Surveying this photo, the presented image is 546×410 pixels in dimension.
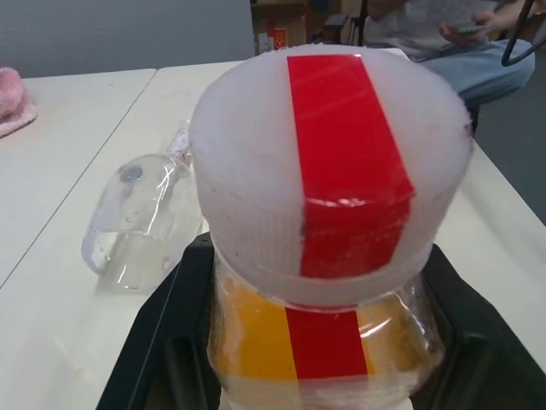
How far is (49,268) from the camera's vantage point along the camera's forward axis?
258 mm

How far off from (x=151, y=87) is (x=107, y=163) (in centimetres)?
20.6

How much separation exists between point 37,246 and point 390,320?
0.995ft

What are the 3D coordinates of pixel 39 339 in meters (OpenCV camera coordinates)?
(-0.147, 0.085, 0.213)

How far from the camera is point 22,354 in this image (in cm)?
20.5

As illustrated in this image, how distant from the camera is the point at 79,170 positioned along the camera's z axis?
0.362m

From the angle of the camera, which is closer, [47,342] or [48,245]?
[47,342]

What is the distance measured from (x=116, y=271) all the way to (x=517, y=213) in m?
0.303

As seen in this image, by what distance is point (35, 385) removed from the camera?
0.627ft

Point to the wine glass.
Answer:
(138, 226)

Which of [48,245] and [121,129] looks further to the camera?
[121,129]

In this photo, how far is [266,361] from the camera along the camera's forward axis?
0.060 meters

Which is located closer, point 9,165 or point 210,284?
point 210,284

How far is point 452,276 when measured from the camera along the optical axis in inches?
2.70

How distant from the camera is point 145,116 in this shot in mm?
446

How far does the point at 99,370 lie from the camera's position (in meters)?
0.195

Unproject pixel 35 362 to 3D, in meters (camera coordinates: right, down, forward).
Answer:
(-0.142, 0.094, 0.201)

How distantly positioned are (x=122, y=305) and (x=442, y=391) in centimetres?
21.3
